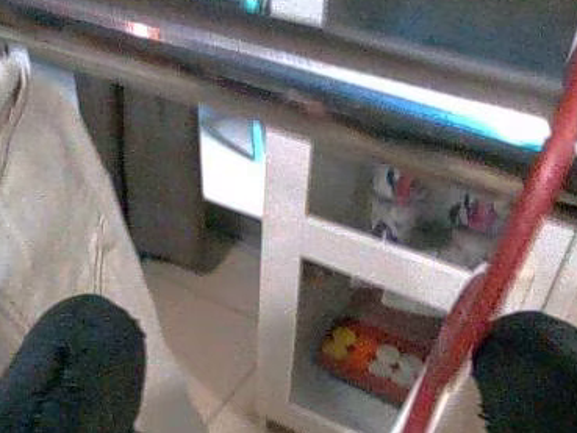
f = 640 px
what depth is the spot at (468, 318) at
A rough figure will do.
0.10 m

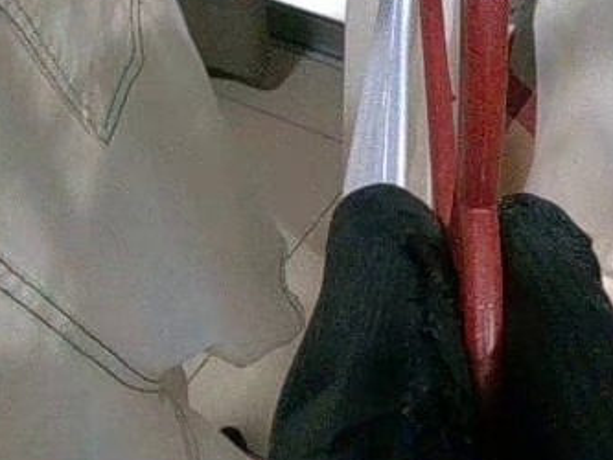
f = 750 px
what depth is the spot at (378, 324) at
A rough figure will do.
0.07 m

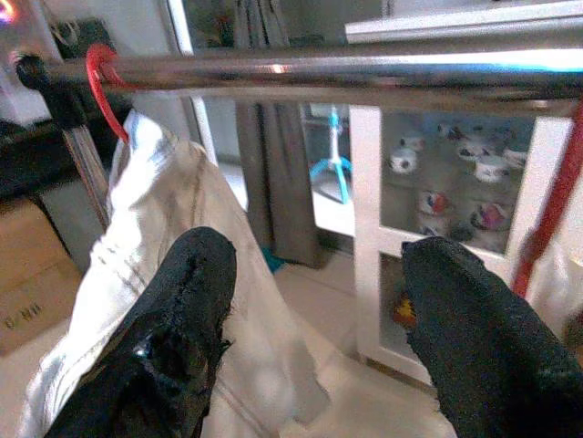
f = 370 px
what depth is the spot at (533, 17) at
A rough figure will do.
0.47 m

